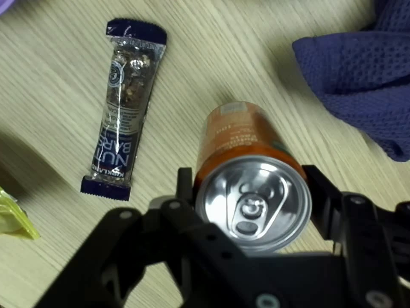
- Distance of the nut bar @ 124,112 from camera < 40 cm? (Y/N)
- Y.
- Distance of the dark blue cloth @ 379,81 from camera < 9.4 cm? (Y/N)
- N.
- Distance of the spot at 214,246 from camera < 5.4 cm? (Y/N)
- N.
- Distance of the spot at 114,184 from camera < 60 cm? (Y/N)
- Y.
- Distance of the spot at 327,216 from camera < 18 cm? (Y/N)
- Y.
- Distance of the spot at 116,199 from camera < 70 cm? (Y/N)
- Y.
